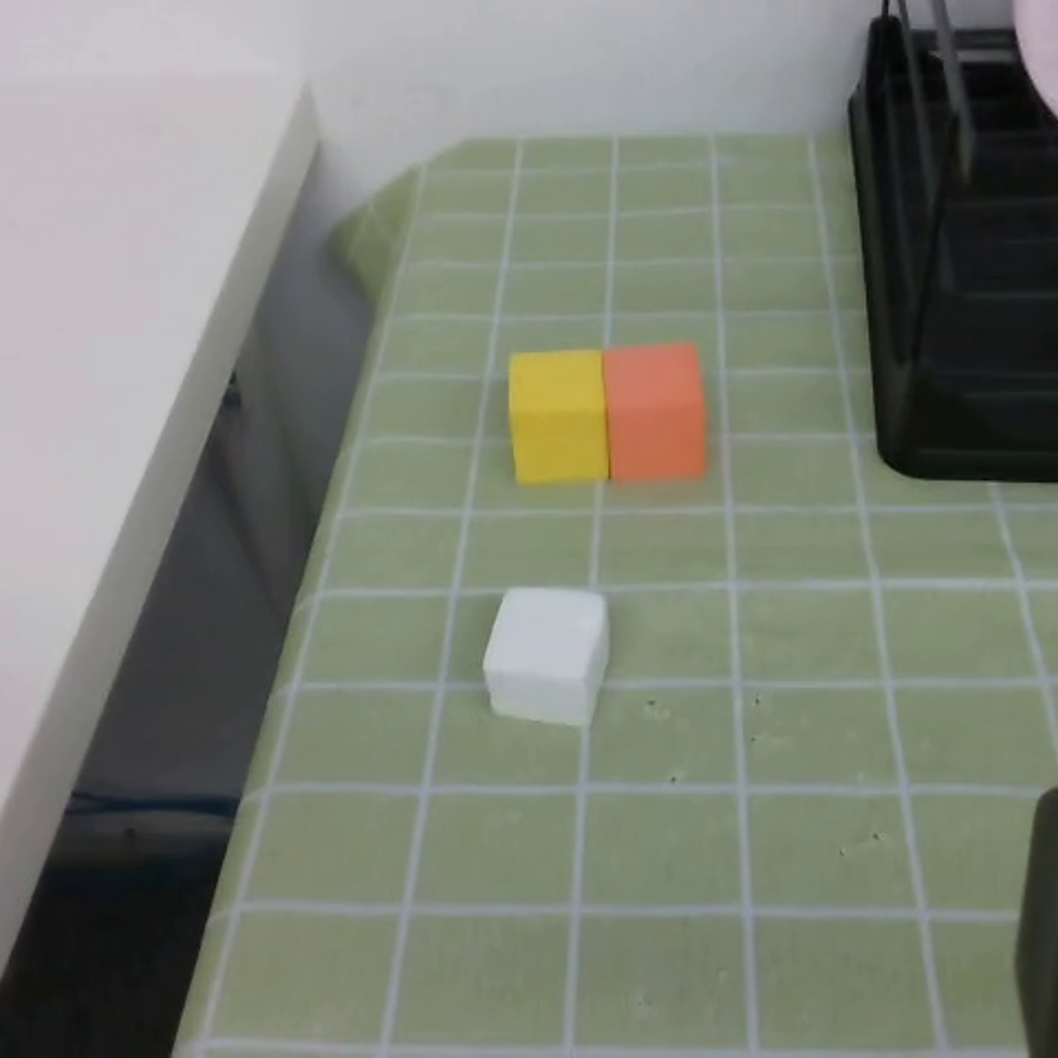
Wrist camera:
Is the white cube at (547,655) more than 80 mm in width? Answer yes or no.
Answer:
No.
Find the real distance, not the image one, between the orange block at (655,411) and the yellow block at (556,415). [mm] No need to be exact. Reply in plain English.
Answer:
The Euclidean distance from the orange block at (655,411) to the yellow block at (556,415) measures 37 mm.
ok so the yellow block at (556,415) and the white cube at (547,655), which one is further away from the camera in this shot
Reply in plain English.
Answer:
Measured from the camera, the farther of the yellow block at (556,415) and the white cube at (547,655) is the yellow block.
